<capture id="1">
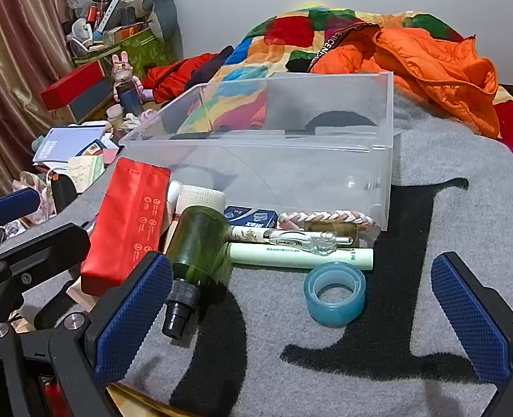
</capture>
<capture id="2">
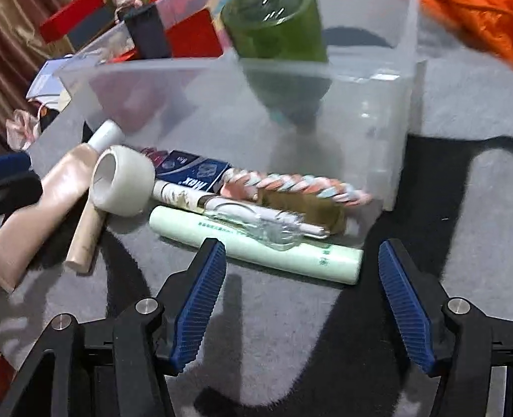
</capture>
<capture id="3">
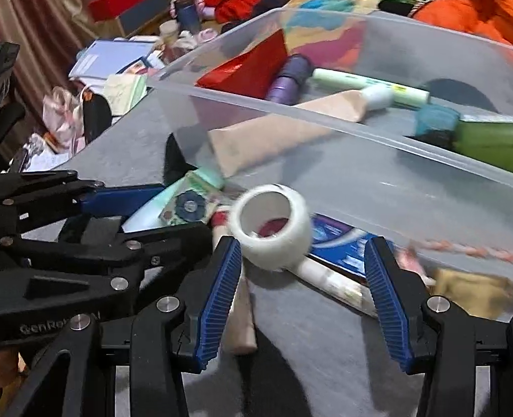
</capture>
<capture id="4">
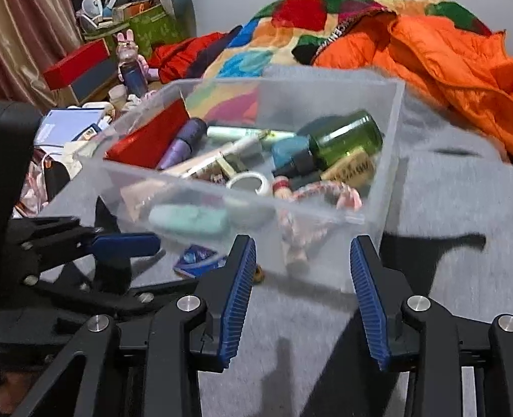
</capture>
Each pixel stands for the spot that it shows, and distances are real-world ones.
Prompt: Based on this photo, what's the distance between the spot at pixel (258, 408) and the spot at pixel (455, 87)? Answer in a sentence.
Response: As the crow flies, the spot at pixel (258, 408) to the spot at pixel (455, 87) is 15.9 inches.

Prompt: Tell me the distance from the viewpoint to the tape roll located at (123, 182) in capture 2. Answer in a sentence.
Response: The tape roll located at (123, 182) in capture 2 sits 6.2 inches from the camera.

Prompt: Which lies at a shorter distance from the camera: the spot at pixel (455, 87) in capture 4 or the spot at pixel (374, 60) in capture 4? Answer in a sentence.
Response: When the spot at pixel (455, 87) in capture 4 and the spot at pixel (374, 60) in capture 4 are compared by distance to the camera, the closer is the spot at pixel (455, 87) in capture 4.

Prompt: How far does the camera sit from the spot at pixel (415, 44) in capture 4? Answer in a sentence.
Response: From where the picture was taken, the spot at pixel (415, 44) in capture 4 is about 14.0 inches away.

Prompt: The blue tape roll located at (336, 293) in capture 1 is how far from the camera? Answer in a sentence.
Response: The blue tape roll located at (336, 293) in capture 1 is at a depth of 7.9 inches.

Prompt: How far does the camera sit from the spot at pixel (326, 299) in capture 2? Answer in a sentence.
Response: The estimated depth of the spot at pixel (326, 299) in capture 2 from the camera is 5.0 inches.

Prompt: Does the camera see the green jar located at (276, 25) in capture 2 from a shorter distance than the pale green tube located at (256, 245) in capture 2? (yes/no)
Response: yes

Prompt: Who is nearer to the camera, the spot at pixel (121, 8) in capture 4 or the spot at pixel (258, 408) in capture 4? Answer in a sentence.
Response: Between the spot at pixel (121, 8) in capture 4 and the spot at pixel (258, 408) in capture 4, the lens is nearest to the spot at pixel (258, 408) in capture 4.

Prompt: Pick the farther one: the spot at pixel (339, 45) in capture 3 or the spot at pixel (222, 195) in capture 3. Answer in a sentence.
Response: From the camera's viewpoint, the farther of the spot at pixel (339, 45) in capture 3 and the spot at pixel (222, 195) in capture 3 is the spot at pixel (339, 45) in capture 3.

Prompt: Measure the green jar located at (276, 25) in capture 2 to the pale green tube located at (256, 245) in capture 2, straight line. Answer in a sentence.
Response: A straight line from the green jar located at (276, 25) in capture 2 to the pale green tube located at (256, 245) in capture 2 would be 3.6 inches long.

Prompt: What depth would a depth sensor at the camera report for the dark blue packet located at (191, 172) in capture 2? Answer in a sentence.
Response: The z-distance from the camera to the dark blue packet located at (191, 172) in capture 2 is 7.1 inches.

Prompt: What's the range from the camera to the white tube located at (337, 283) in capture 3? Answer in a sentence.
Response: Along the camera's viewing axis, the white tube located at (337, 283) in capture 3 is 5.6 inches out.

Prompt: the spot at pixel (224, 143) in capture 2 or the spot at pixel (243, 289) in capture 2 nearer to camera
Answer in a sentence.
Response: Between the spot at pixel (224, 143) in capture 2 and the spot at pixel (243, 289) in capture 2, the one closer to the camera is the spot at pixel (243, 289) in capture 2.

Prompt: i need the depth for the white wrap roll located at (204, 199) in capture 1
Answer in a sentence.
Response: The white wrap roll located at (204, 199) in capture 1 lies at roughly 9.6 inches from the camera.

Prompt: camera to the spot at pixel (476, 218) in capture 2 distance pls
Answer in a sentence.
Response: The spot at pixel (476, 218) in capture 2 appears at a camera distance of 4.9 inches.

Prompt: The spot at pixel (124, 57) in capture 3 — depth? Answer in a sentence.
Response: Relative to the camera, the spot at pixel (124, 57) in capture 3 sits at a depth of 30.4 inches.

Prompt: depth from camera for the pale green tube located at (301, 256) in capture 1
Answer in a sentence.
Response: The distance between the lens and the pale green tube located at (301, 256) in capture 1 is 8.5 inches.

